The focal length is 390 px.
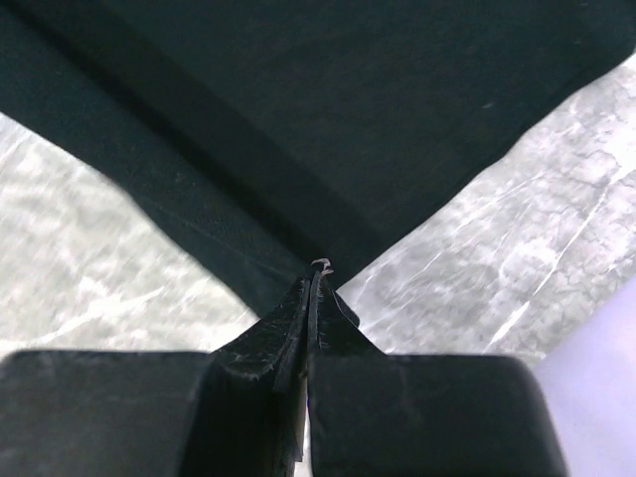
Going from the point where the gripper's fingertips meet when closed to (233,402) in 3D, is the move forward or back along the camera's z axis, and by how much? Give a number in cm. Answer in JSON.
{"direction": "back", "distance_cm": 10.6}

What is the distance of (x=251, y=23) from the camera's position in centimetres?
16.4

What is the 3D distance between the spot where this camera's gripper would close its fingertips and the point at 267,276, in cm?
4.2

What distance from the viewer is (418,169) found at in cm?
19.3

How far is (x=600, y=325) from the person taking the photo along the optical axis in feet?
0.785

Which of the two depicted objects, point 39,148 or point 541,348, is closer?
point 39,148

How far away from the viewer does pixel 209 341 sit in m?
0.214

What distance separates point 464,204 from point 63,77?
0.193 meters

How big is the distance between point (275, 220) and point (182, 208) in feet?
0.144

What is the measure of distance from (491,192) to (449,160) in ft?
0.100

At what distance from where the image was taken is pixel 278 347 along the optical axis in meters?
0.081

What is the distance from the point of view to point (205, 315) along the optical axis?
0.209 metres

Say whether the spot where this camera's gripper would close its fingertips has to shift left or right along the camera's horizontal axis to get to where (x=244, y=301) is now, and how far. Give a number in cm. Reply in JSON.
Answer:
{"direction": "left", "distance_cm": 3.7}

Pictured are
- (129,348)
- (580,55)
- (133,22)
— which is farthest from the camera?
(129,348)

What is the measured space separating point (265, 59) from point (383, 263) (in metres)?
0.115

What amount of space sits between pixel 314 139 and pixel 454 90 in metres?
0.070

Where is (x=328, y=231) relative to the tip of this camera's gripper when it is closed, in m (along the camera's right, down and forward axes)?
(0.007, -0.021, 0.049)

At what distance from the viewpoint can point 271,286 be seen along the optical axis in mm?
188

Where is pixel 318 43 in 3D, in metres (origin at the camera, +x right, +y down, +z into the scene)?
(-0.003, -0.084, 0.169)

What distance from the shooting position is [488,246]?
21.3 centimetres

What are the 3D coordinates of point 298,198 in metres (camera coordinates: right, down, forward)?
(-0.013, -0.019, 0.191)

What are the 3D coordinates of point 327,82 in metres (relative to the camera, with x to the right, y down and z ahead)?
(0.001, -0.069, 0.175)

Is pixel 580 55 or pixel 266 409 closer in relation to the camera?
pixel 266 409

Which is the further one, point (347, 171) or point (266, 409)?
point (347, 171)

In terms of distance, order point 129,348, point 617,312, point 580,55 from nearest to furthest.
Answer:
1. point 580,55
2. point 129,348
3. point 617,312

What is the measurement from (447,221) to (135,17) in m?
0.171

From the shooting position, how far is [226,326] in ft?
0.696
